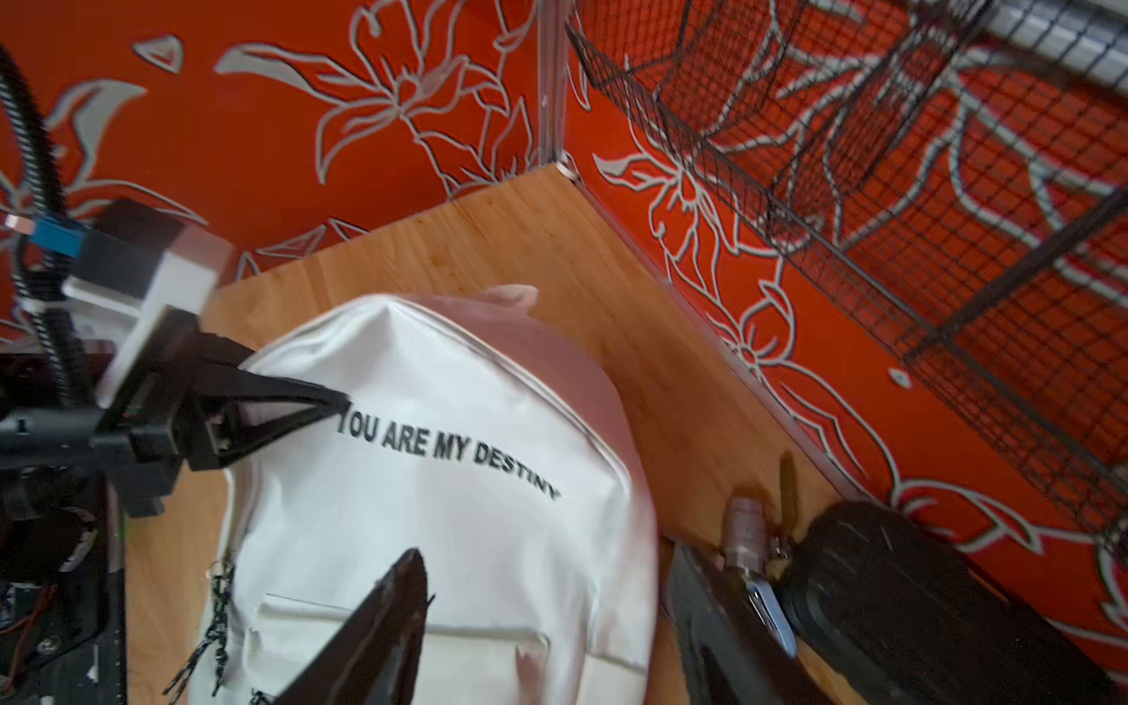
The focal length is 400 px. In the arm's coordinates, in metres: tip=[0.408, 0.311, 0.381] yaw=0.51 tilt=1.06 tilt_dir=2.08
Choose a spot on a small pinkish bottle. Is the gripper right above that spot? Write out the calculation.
Small pinkish bottle: at (748, 530)
Where the gripper would land: (543, 604)
Gap right in the picture ≈ 0.204 m
Gap up in the picture ≈ 0.060 m
Picture right, in the arm's axes = (cos(yaw), sin(yaw)) = (cos(0.51), sin(0.51)) = (0.873, 0.488)
Picture up, in the arm's axes = (-sin(yaw), cos(yaw)) = (-0.488, 0.873)
Move = gap right × picture right + gap up × picture up = 0.204 × (0.873, 0.488) + 0.060 × (-0.488, 0.873) = (0.149, 0.152) m
New position = tip + move = (0.408, 0.311) + (0.149, 0.152) = (0.557, 0.463) m
Length of the move = √(0.149² + 0.152²) = 0.213 m
Lined up (within 0.02 m)? 0.213 ≥ 0.02, so no
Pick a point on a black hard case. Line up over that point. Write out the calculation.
Black hard case: at (915, 598)
Where the gripper would land: (543, 604)
Gap right in the picture ≈ 0.327 m
Gap up in the picture ≈ 0.004 m
Picture right, in the arm's axes = (cos(yaw), sin(yaw)) = (cos(0.51), sin(0.51)) = (0.873, 0.488)
Picture up, in the arm's axes = (-sin(yaw), cos(yaw)) = (-0.488, 0.873)
Move = gap right × picture right + gap up × picture up = 0.327 × (0.873, 0.488) + 0.004 × (-0.488, 0.873) = (0.284, 0.163) m
New position = tip + move = (0.408, 0.311) + (0.284, 0.163) = (0.692, 0.474) m
Length of the move = √(0.284² + 0.163²) = 0.327 m
Already lined up (within 0.02 m)? 0.327 ≥ 0.02, so no
